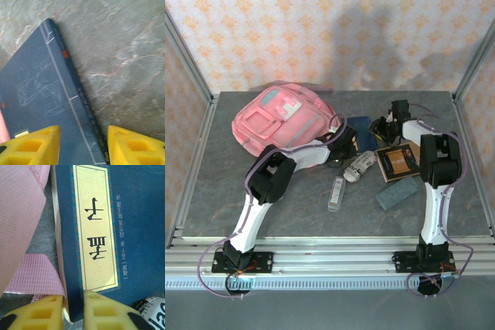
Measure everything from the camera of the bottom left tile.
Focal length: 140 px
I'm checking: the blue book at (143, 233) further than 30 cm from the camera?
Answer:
no
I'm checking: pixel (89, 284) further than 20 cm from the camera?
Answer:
no
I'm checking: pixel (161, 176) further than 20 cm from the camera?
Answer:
no
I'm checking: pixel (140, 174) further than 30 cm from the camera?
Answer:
no
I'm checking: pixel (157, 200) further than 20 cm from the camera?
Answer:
no
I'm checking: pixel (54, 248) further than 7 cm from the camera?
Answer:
yes
